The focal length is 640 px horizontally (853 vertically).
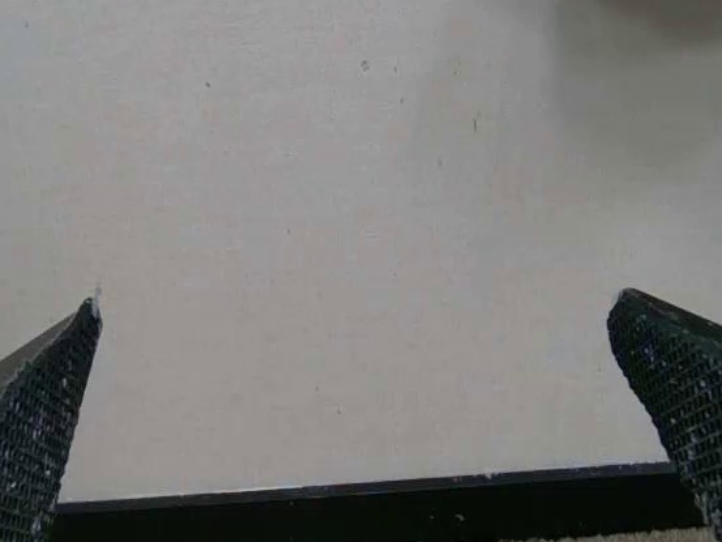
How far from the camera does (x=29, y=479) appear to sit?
3.67 inches

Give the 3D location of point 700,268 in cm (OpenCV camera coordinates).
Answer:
(25.1, -0.1, 50.0)

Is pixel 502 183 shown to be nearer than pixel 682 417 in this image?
No

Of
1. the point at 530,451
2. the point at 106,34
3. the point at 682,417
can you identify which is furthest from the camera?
the point at 530,451

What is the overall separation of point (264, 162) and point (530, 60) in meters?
0.19

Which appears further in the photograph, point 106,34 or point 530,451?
point 530,451

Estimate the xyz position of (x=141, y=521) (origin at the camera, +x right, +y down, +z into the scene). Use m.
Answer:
(-0.197, 0.170, 0.563)

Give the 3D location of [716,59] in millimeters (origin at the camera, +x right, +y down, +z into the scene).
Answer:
(235, -106, 445)

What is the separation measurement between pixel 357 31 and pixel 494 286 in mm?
178

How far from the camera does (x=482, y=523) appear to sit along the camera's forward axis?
57.4 centimetres

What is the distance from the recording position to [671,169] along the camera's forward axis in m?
0.47

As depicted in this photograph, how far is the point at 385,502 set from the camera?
22.09 inches

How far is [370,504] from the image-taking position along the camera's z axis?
56.2 centimetres

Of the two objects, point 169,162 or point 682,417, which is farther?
point 169,162

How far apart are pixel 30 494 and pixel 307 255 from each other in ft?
1.28

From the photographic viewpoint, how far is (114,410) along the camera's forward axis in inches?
20.72

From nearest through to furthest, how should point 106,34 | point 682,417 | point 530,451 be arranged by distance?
1. point 682,417
2. point 106,34
3. point 530,451

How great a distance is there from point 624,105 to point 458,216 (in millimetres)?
124

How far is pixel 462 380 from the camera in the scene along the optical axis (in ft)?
1.73

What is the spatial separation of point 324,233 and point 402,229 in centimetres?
5.8

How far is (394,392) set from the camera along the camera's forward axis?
52.8 centimetres

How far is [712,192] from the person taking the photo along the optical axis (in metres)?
0.48

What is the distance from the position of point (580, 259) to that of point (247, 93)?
261 millimetres
